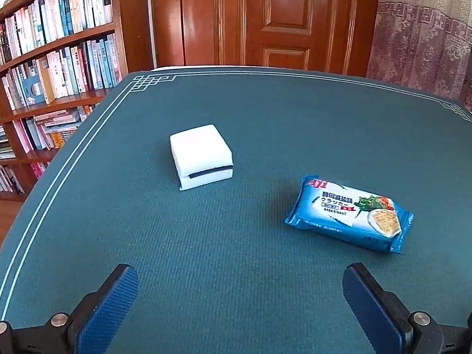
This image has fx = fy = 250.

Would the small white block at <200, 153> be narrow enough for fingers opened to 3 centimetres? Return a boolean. False
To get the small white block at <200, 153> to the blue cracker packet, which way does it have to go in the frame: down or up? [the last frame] Down.
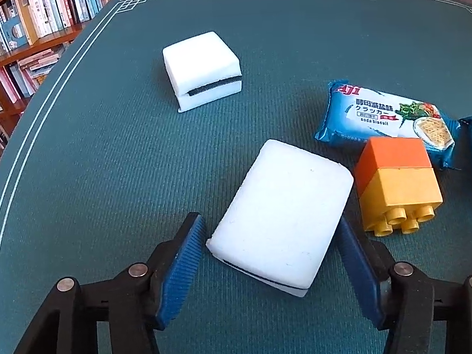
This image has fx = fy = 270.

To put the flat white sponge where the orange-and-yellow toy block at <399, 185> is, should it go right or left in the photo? Right.
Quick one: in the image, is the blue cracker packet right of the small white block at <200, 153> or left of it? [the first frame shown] Right.
